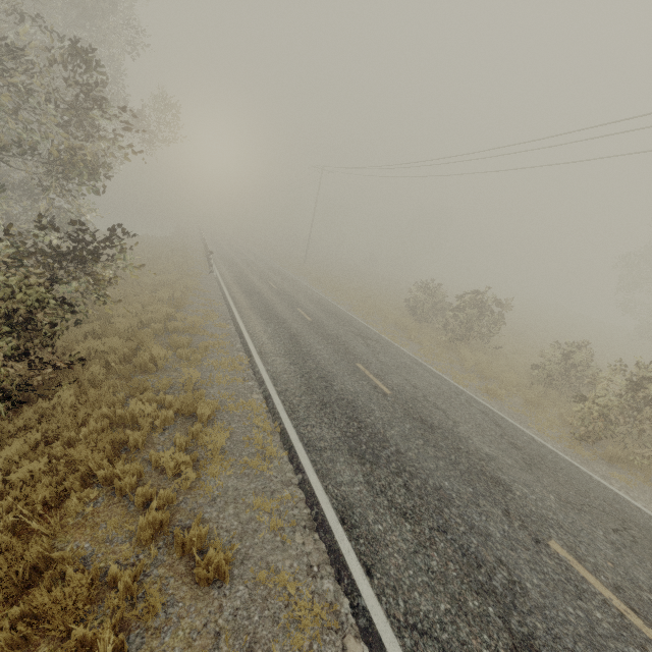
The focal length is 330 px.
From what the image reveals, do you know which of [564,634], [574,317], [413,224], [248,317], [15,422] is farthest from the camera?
[413,224]

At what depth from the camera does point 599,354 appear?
2394 centimetres

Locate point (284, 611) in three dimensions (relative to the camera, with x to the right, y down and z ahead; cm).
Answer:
(-53, 364, 416)

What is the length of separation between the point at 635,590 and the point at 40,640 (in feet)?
26.7

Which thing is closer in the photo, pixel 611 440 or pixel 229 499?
pixel 229 499

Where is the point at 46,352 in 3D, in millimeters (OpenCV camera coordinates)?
(-7325, 707, 8539)

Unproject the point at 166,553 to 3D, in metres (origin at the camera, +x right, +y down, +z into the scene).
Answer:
(-2.23, 3.18, 4.56)

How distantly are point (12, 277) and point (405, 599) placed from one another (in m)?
8.39

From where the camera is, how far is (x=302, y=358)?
11719mm

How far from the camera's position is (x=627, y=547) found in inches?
236

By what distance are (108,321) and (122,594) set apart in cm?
1050

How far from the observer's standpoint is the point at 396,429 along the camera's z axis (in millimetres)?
8312

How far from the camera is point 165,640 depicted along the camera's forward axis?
144 inches

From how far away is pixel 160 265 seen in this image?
23.2 m

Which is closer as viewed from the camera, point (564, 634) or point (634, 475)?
point (564, 634)

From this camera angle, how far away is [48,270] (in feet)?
26.5

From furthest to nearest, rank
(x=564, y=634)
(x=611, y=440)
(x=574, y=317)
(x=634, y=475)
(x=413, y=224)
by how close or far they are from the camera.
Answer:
1. (x=413, y=224)
2. (x=574, y=317)
3. (x=611, y=440)
4. (x=634, y=475)
5. (x=564, y=634)

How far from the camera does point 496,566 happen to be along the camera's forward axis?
5066 mm

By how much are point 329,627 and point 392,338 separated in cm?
1356

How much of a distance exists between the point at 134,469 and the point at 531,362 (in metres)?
17.8

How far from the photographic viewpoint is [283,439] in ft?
24.2

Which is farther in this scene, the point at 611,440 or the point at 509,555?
the point at 611,440

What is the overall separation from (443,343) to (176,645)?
16.5m
